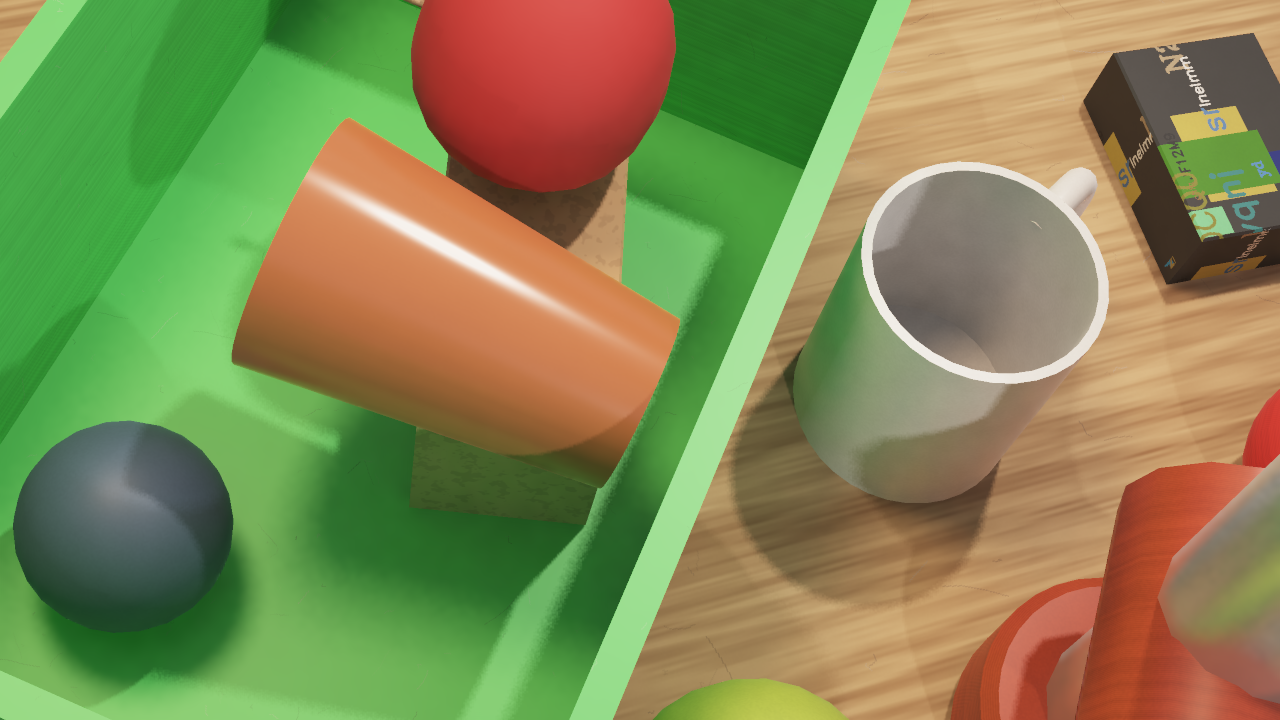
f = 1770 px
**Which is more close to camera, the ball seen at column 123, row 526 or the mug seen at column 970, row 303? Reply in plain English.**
Closer: the ball

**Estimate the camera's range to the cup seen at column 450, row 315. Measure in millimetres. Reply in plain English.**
Its depth is about 422 mm.

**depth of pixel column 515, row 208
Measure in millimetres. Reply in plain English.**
Pixel column 515, row 208 sits about 505 mm away.

